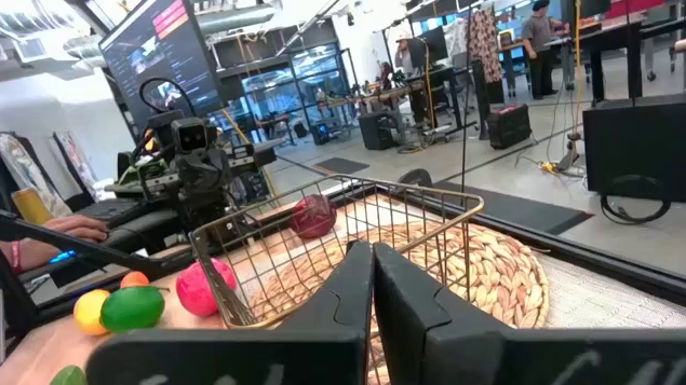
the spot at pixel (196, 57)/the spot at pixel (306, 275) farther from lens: spot at pixel (196, 57)
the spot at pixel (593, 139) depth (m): 2.13
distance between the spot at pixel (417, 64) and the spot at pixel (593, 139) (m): 2.90
